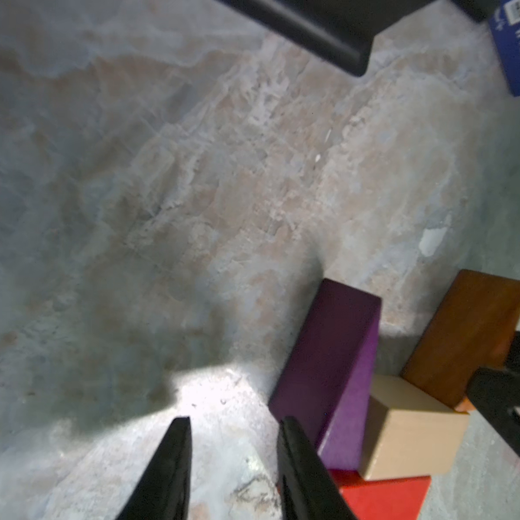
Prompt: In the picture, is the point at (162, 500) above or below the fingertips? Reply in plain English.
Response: In the picture, the point at (162, 500) is below the fingertips.

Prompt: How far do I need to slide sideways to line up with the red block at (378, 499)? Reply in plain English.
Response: 2 inches right to line up with the red block at (378, 499).

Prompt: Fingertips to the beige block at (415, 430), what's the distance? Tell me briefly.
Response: About 3 inches.

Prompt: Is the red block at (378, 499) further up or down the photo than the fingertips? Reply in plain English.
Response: In the photo, the red block at (378, 499) appears further down.

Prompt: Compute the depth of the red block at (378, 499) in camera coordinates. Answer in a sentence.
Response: The depth is 5 inches.

